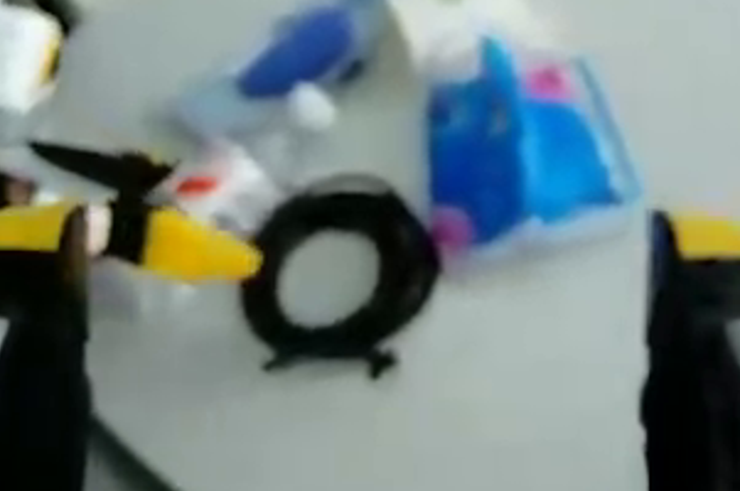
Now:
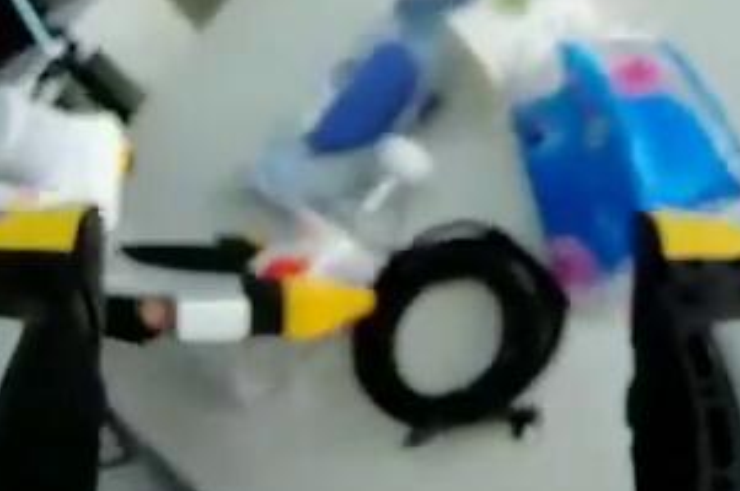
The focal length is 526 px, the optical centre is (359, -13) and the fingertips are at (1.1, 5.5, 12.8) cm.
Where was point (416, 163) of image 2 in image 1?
[329, 117]
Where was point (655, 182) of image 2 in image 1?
[539, 177]
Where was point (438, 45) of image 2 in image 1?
[373, 17]
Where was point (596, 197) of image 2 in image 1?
[484, 178]
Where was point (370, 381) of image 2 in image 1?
[251, 306]
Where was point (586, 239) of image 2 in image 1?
[469, 212]
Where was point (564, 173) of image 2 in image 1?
[460, 152]
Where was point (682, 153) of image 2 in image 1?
[570, 157]
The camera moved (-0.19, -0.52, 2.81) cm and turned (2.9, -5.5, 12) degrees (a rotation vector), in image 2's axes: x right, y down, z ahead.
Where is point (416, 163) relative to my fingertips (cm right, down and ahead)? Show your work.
Match in image 1: (329, 117)
Lens distortion: too large to triangulate
Estimated depth ≈ 28.5 cm
Right of the camera ≈ 3.2 cm
Down from the camera ≈ 10.0 cm
Offset = (right, down, depth) - fingertips = (3.2, 10.0, 28.5) - (1.1, 5.5, 12.8) = (2.1, 4.5, 15.7) cm
Would the fingertips close on that exact spot? no
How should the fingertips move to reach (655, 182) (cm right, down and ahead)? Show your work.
Match in image 1: (539, 177)
Lens distortion: too large to triangulate
Estimated depth ≈ 20.3 cm
Right of the camera ≈ 13.7 cm
Down from the camera ≈ 9.0 cm
Offset = (right, down, depth) - fingertips = (13.7, 9.0, 20.3) - (1.1, 5.5, 12.8) = (12.6, 3.5, 7.5) cm
Would the fingertips close on that exact spot? no
